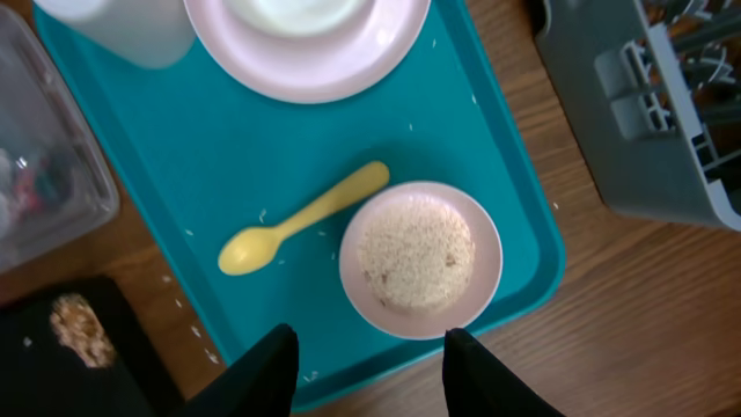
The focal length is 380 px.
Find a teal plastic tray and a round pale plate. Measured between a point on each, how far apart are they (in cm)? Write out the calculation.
Teal plastic tray: pixel (225, 154), depth ≈ 31.2 cm
Round pale plate: pixel (418, 328), depth ≈ 29.4 cm
Gap in the image plane ≈ 21.1 cm
Depth gap = 31.2 - 29.4 = 1.8 cm
Distance = √(gap in the image plane² + depth gap²) = √(21.1² + 1.8²) = 21.2 cm
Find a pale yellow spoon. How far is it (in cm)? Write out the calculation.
Location: (248, 253)
Edges: (219, 266), (389, 176)
Apparent span = √((389 - 219)² + (266 - 176)²) = 192 px
Real span ≈ 15.8 cm
Depth = focal length × real span / apparent span = 380 × 15.8 / 192 = 31.3 cm
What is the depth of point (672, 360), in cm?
34.1
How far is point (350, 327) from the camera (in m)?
0.335
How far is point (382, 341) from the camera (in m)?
0.337
